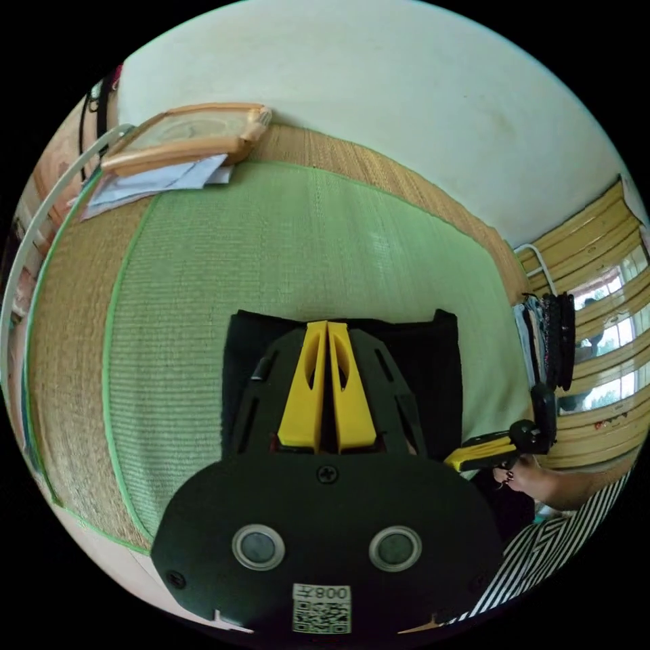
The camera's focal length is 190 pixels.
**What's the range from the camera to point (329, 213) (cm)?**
35.9 cm

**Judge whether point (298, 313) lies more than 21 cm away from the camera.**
yep

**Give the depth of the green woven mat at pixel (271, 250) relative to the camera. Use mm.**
289 mm

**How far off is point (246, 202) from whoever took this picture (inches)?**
11.7 in

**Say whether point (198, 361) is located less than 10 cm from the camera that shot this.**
nope

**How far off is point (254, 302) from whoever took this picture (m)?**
0.257 m

